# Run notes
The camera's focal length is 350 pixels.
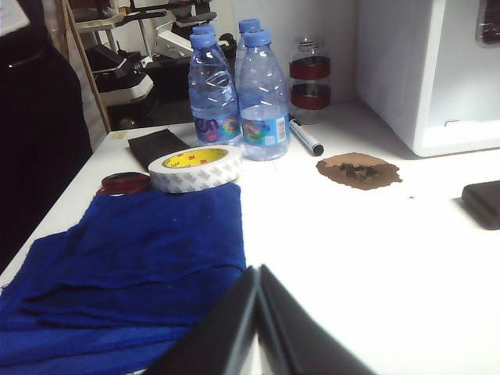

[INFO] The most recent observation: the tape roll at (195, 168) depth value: 40.8 centimetres.
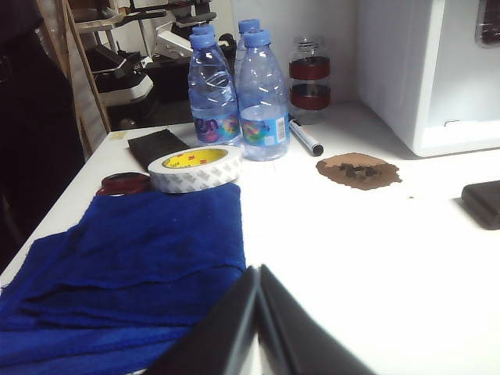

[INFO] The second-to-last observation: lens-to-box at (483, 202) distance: 33.6 centimetres.
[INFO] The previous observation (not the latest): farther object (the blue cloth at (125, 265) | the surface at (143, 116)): The surface at (143, 116).
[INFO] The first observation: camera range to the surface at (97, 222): 38.6 centimetres.
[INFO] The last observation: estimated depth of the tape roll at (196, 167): 41.1 centimetres.
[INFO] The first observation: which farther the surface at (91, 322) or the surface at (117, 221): The surface at (117, 221).
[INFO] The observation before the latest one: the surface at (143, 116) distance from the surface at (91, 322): 283.8 centimetres.
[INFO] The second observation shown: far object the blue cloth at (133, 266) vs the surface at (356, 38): The surface at (356, 38).
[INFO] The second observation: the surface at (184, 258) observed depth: 32.5 centimetres.
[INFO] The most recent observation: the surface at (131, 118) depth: 289.2 centimetres.
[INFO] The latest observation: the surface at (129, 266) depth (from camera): 32.4 centimetres.
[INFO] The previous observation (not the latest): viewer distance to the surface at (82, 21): 325.7 centimetres.
